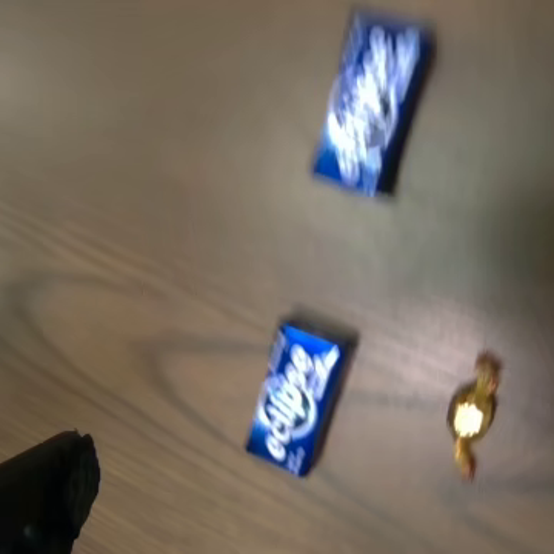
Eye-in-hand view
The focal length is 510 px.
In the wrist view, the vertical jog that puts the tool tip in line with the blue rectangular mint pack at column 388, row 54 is 5.6 cm up.
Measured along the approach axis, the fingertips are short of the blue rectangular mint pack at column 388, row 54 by 17.9 cm.
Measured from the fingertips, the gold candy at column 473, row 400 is 16.4 cm away.
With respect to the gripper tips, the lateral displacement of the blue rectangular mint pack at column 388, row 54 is 2.0 cm to the right.
